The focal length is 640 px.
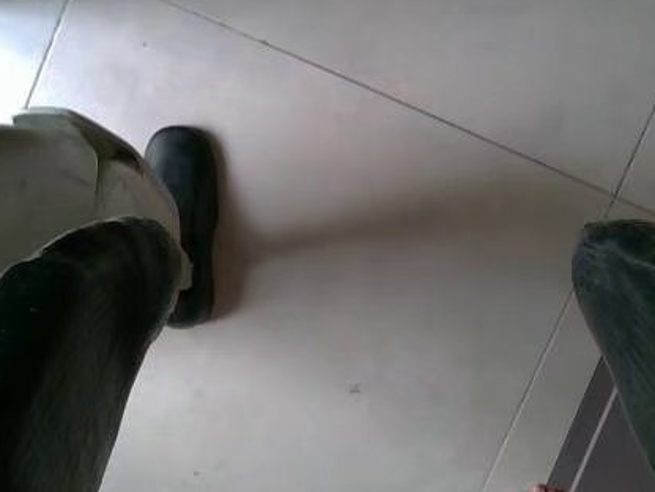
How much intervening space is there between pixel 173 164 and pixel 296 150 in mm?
115

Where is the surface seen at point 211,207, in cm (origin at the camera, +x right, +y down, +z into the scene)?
(-10.9, -3.7, 60.5)

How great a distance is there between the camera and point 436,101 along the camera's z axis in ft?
1.98

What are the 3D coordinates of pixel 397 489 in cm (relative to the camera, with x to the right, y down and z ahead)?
(7.3, 25.1, 68.2)

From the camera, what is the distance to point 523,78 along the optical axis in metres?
0.60

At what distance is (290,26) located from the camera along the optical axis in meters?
0.59

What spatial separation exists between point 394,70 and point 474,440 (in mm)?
382

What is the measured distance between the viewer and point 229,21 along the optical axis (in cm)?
59.1

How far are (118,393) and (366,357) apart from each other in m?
0.57

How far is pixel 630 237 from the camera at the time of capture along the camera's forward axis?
3.37 inches

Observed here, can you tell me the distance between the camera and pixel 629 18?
593 millimetres

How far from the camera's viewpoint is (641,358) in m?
0.08

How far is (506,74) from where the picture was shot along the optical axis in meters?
0.60

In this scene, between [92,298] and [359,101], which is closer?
[92,298]

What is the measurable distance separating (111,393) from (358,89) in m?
0.55

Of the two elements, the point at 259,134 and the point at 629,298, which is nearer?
the point at 629,298

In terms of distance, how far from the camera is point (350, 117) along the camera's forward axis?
60.3 centimetres

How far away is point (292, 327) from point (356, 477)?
0.18m

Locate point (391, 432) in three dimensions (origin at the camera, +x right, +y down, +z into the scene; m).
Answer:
(0.065, 0.189, 0.669)

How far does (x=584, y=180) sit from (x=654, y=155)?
2.80 inches

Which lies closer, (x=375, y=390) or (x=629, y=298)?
(x=629, y=298)
